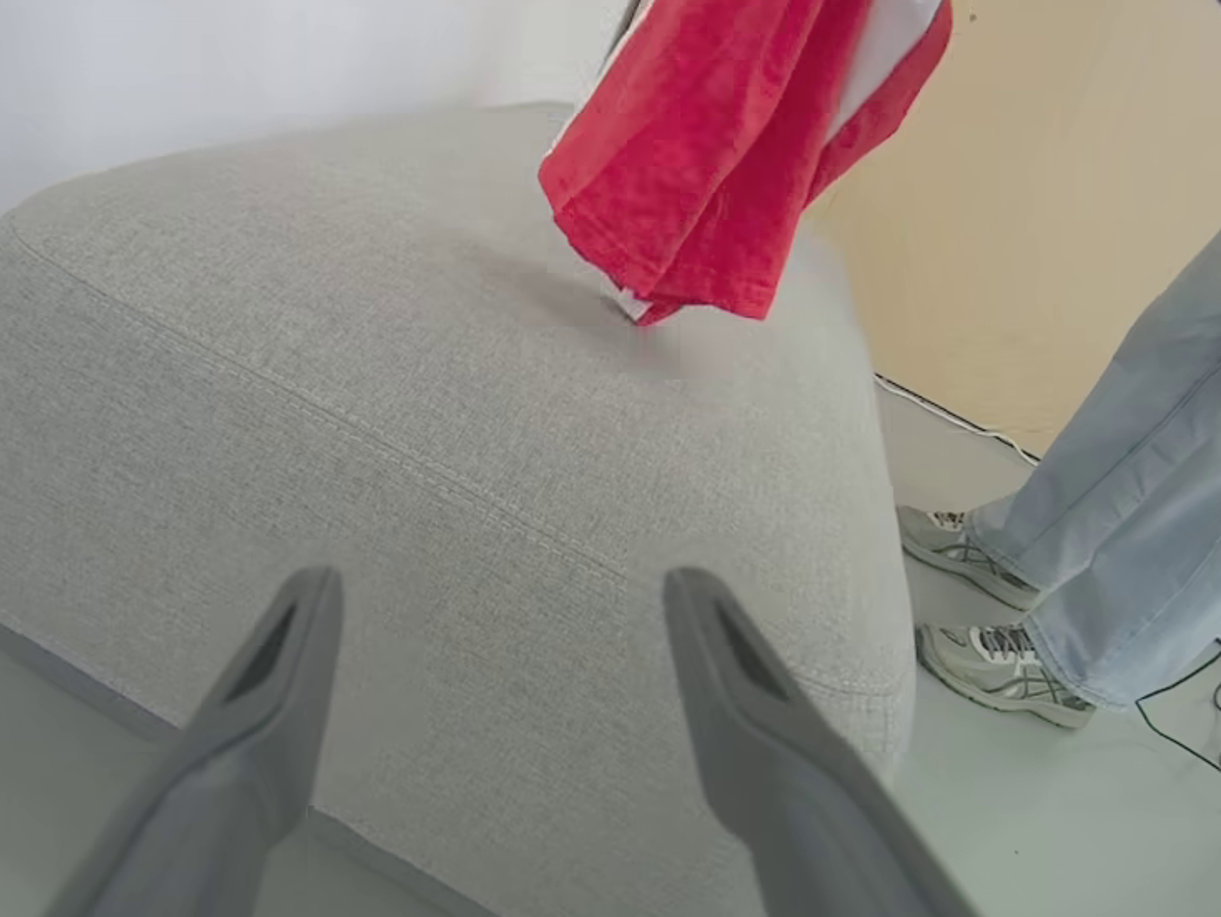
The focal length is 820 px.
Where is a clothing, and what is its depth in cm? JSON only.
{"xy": [776, 55], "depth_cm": 35.7}
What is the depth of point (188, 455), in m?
0.37
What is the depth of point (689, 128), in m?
0.37
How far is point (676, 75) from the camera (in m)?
0.37
